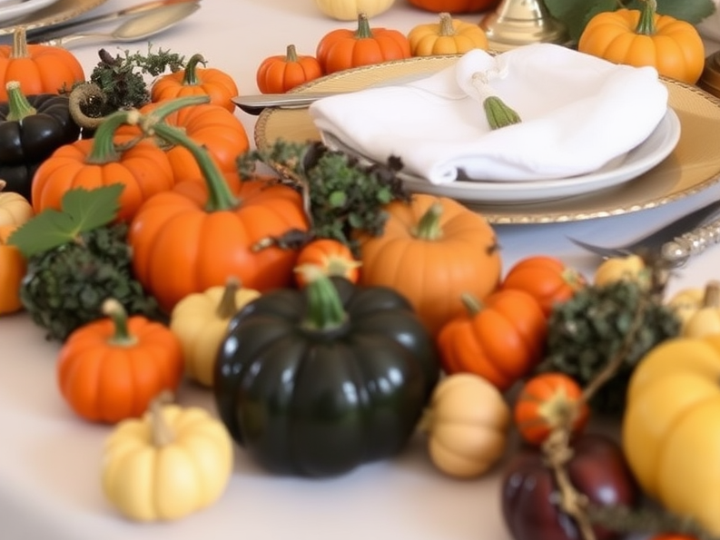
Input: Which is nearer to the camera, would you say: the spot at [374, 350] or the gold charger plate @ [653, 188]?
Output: spot at [374, 350]
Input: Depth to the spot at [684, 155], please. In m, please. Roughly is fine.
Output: 1.5
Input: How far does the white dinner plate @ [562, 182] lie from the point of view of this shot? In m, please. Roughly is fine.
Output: 1.4
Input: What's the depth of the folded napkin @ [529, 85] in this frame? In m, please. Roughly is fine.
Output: 1.6
